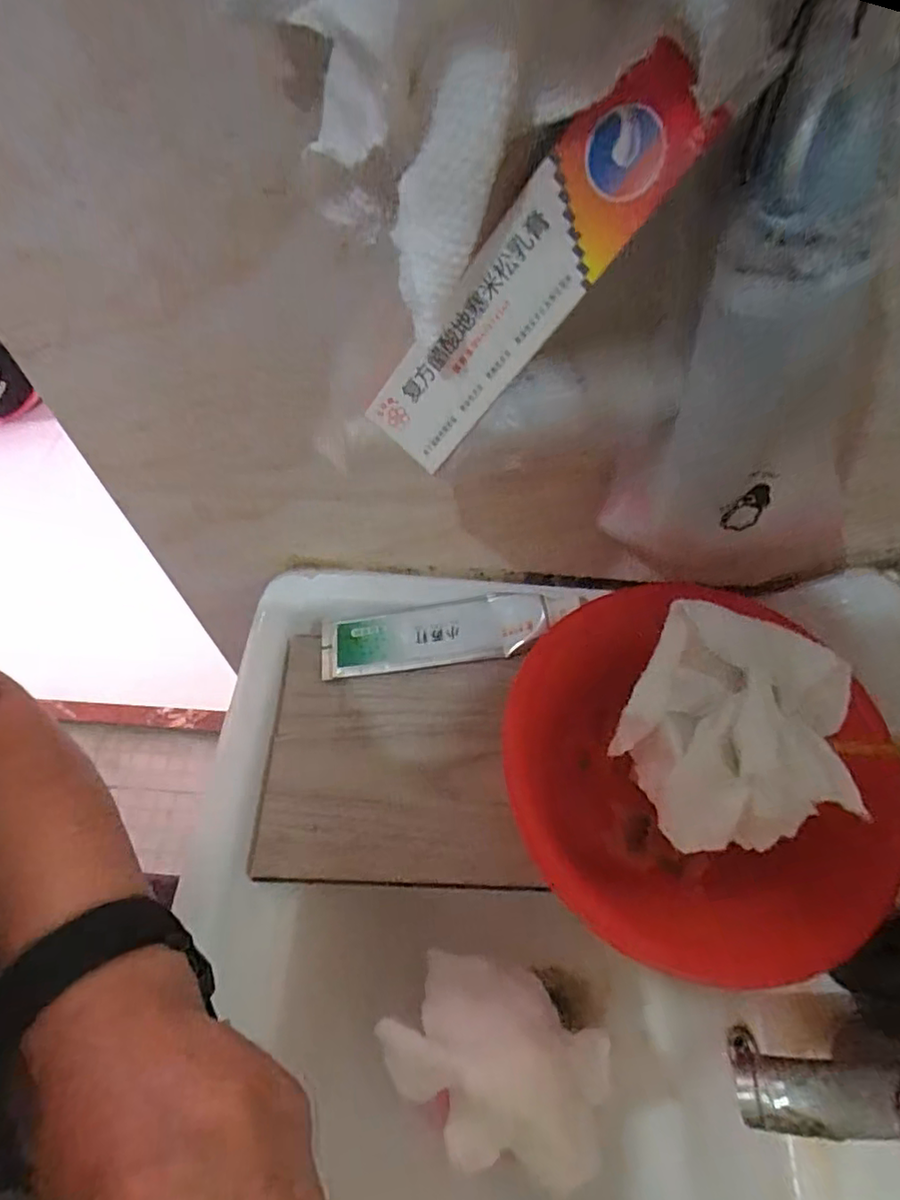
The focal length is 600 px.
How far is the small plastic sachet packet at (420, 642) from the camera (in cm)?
45.0
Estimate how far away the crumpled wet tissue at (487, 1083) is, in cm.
35.2
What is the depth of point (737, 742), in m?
0.281
